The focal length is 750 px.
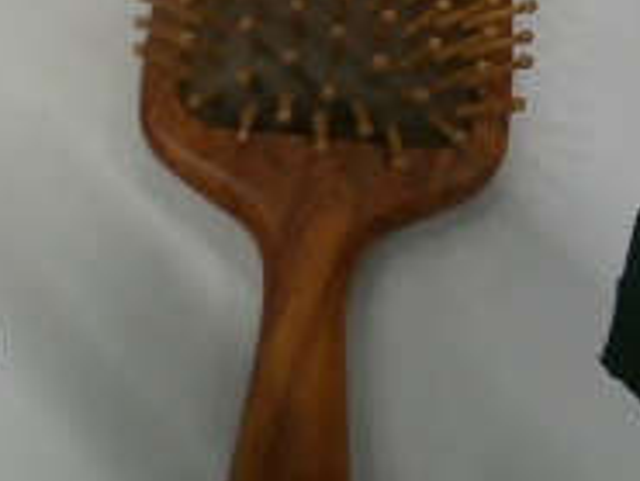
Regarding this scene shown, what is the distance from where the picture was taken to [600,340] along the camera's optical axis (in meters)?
0.174

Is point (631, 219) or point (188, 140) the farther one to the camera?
point (631, 219)

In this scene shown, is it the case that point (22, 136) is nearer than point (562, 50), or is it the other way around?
point (22, 136)

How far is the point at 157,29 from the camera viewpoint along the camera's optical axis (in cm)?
16.1

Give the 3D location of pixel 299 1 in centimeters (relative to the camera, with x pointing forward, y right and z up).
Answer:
(16.0, -0.5, 5.1)

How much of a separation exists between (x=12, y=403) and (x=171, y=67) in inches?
3.14

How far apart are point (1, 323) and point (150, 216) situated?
0.040m

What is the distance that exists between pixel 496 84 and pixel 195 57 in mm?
65

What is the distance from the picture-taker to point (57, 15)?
0.178 metres

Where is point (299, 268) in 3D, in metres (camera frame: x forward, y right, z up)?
(0.154, -0.005, -0.005)

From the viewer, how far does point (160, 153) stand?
0.527 ft

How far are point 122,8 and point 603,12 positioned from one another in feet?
0.396

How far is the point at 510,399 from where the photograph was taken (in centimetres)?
16.8

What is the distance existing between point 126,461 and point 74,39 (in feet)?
0.329

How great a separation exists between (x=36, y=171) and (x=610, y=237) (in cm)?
13.3

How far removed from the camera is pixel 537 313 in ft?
0.571

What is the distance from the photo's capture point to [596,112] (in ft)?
0.620

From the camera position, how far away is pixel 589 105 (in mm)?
189

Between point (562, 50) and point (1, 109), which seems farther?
point (562, 50)

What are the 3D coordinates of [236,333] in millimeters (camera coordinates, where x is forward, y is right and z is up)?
(164, -19, -20)

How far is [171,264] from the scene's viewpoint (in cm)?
16.6
